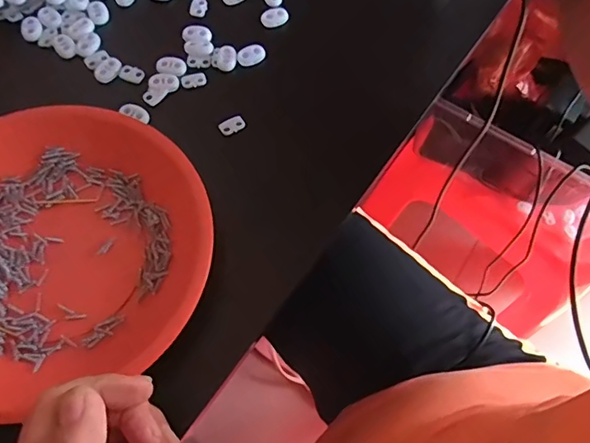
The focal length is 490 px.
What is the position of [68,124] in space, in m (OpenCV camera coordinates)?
(-0.154, -0.066, 0.337)

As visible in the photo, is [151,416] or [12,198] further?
[12,198]

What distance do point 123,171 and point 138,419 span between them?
0.17 m

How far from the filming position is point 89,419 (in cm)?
20.2

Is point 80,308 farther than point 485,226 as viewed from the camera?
No

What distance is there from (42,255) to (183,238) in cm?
9.1

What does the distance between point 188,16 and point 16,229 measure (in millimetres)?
215

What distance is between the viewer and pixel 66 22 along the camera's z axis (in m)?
0.40

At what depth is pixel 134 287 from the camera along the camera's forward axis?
312 millimetres

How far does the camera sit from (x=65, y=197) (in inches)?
13.07

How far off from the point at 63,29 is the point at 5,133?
111 millimetres

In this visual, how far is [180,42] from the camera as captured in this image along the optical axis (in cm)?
38.9

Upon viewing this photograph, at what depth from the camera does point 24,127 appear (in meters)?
0.33

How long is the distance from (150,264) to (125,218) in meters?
0.04

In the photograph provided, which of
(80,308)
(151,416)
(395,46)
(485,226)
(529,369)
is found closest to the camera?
(151,416)

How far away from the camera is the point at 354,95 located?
1.983 ft

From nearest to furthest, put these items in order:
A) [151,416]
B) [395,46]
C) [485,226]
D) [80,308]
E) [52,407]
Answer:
[52,407] → [151,416] → [80,308] → [395,46] → [485,226]

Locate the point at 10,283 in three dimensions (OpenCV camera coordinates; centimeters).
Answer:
(-17.6, 3.8, 30.6)

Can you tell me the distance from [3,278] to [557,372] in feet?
1.25

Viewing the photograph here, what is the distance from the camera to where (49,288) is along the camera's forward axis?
30.7cm

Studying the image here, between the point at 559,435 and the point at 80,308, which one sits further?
the point at 80,308

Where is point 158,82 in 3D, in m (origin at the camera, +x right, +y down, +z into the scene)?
(-0.104, -0.105, 0.374)

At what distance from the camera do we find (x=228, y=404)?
37.74 inches
